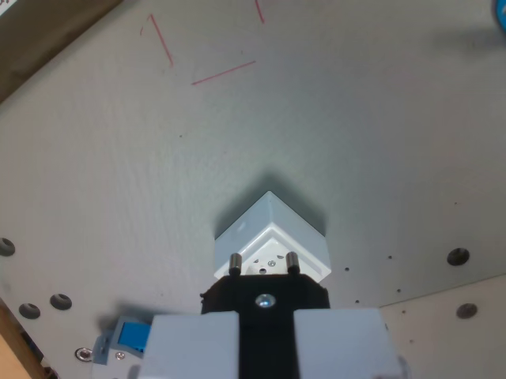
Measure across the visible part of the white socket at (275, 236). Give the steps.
Physical size ≈ 7.8 cm
Opposite edges: (222, 234), (325, 238)
Apparent size = sqrt((325 - 222)^2 + (238 - 234)^2) = 103 px
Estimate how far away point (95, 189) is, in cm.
36.9
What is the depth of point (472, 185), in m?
0.363
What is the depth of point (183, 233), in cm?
38.5
